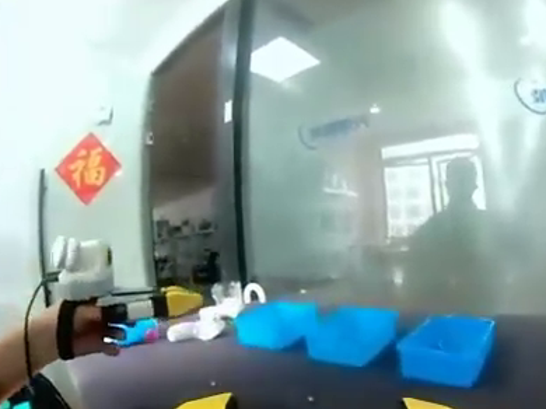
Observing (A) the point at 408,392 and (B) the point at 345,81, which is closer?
(A) the point at 408,392

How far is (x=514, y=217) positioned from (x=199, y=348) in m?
0.742

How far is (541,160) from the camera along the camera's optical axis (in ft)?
1.505

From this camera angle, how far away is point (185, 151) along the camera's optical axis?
60.72 inches

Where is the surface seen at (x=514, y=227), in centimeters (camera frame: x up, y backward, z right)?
(-2.6, -50.1, 53.0)

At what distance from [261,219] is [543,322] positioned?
91.7 centimetres

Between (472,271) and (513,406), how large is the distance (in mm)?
434

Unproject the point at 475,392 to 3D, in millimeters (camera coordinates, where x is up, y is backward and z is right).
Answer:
(-222, -243, 242)

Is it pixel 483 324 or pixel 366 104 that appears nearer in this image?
pixel 483 324

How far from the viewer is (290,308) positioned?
2.164 ft

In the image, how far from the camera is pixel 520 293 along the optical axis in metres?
0.475

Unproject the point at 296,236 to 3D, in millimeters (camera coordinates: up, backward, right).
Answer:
(-101, -943, 74)

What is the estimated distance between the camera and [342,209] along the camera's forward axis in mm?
826

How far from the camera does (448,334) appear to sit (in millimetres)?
403

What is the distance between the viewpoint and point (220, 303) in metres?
0.846

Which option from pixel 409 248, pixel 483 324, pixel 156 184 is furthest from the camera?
pixel 156 184

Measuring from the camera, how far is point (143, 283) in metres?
1.711

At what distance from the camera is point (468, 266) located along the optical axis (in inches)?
22.55

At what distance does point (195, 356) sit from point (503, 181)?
754 mm

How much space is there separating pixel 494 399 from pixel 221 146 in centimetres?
115.3

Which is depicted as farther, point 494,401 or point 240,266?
point 240,266

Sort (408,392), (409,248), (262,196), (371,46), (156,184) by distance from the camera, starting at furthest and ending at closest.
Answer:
(156,184)
(262,196)
(371,46)
(409,248)
(408,392)

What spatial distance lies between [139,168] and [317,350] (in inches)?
67.93
